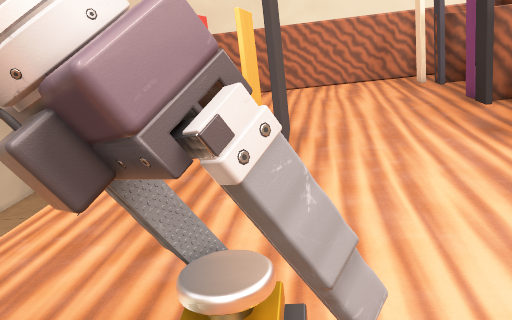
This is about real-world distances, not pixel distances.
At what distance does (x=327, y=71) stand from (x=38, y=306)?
1519mm

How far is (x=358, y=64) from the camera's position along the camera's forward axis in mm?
1749

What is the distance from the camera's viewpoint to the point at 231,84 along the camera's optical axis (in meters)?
0.160

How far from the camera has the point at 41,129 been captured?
0.515 feet

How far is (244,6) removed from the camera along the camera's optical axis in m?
3.184

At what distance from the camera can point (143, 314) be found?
377 millimetres

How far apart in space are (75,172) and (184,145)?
0.046m

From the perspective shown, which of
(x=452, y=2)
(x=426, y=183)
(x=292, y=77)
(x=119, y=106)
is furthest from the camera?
(x=452, y=2)

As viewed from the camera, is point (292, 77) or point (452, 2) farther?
point (452, 2)

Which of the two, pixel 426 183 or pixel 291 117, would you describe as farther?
pixel 291 117

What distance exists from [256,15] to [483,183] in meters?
2.837

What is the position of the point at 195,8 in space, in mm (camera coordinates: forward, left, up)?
(3220, 433, 1085)

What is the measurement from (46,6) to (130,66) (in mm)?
39

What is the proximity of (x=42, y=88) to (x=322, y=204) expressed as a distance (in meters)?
0.106

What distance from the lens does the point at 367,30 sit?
67.41 inches

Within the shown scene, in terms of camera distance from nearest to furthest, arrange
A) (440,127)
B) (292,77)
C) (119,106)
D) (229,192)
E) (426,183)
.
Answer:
(119,106) → (229,192) → (426,183) → (440,127) → (292,77)

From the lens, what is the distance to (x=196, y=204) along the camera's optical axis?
2.046ft

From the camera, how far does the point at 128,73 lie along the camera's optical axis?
136 millimetres

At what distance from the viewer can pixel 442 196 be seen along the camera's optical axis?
0.549 metres

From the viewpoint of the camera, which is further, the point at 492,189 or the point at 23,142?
the point at 492,189

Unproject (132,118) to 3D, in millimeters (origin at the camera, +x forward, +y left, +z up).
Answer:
(136, 37, 13)

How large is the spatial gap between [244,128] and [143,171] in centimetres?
4.0

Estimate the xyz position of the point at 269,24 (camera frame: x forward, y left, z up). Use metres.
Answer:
(0.710, -0.021, 0.214)
